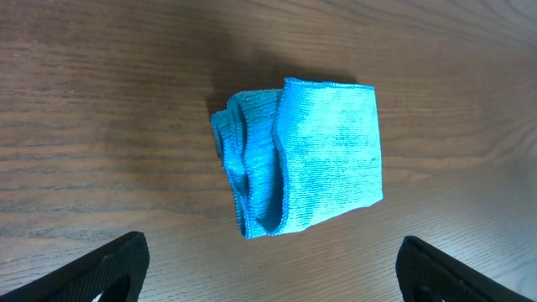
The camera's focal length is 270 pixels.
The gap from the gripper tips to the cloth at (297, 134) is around 13.5 cm.
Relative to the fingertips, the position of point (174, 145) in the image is higher.
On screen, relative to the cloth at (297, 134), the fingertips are lower.
